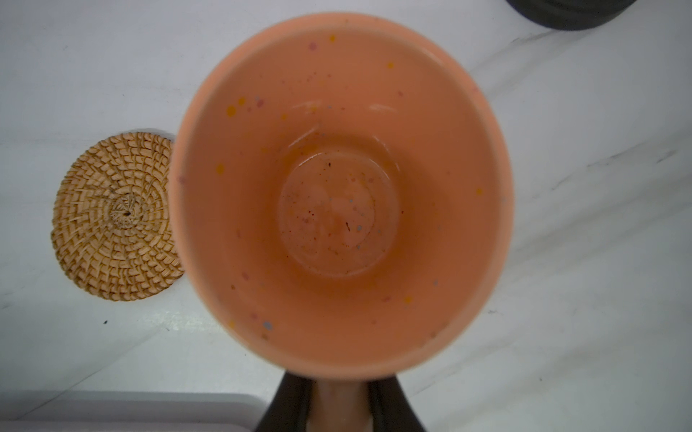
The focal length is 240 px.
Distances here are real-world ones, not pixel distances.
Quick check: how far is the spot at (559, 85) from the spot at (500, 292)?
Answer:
approx. 0.143 meters
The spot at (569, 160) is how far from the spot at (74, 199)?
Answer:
approx. 0.343 meters
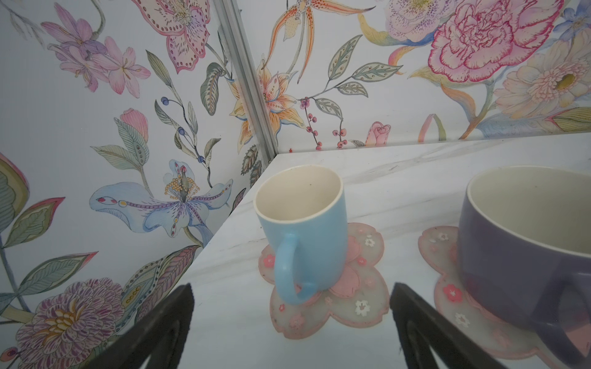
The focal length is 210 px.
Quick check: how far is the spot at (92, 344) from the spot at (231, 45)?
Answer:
approx. 0.511 meters
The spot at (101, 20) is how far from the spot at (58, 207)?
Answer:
approx. 0.213 meters
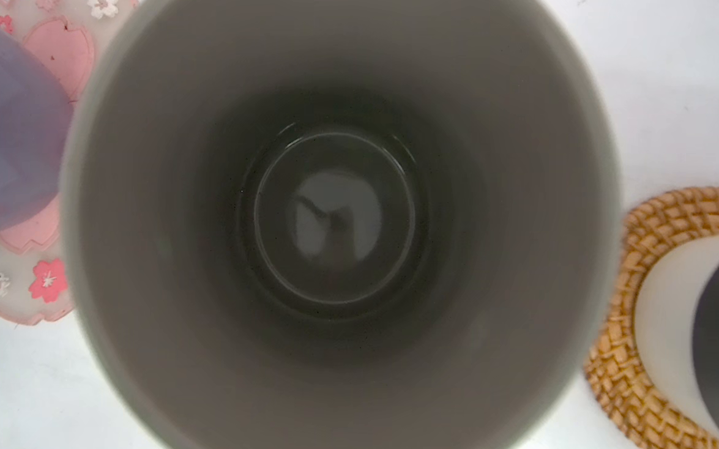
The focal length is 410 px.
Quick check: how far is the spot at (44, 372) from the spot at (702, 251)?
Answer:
approx. 0.263 meters
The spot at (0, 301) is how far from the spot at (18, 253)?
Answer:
approx. 0.021 meters
